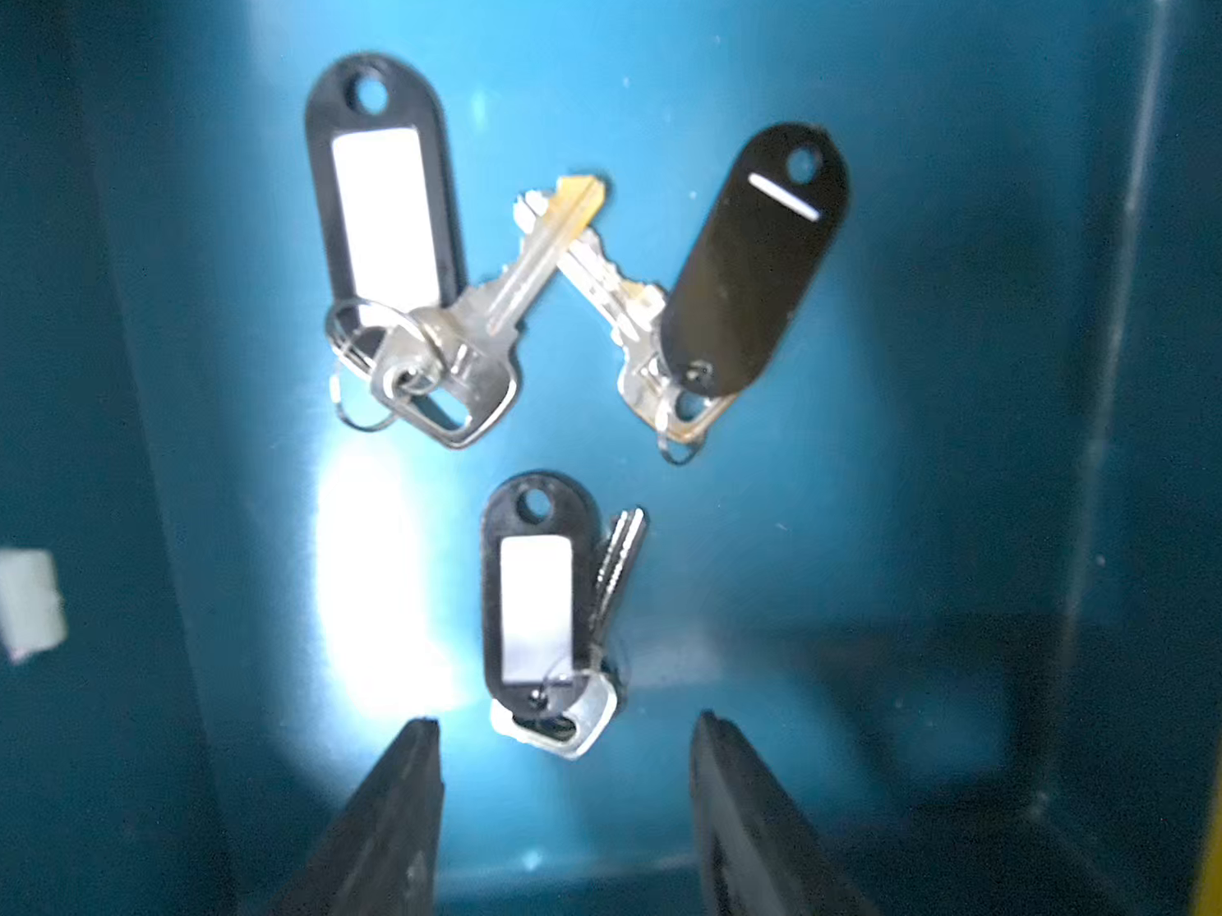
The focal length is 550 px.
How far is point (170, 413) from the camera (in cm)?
10.5
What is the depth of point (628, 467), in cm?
11.3
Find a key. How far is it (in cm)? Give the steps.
Position in the image: (459, 359)
Endpoints: (402, 418), (603, 203)
Size in pixels = √((603 - 402)² + (418 - 203)²) = 294 px
Real size ≈ 5.2 cm
Distance from the camera = focal length × real size / size in pixels = 550 × 5.2 / 294 = 9.7 cm
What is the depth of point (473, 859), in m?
0.129
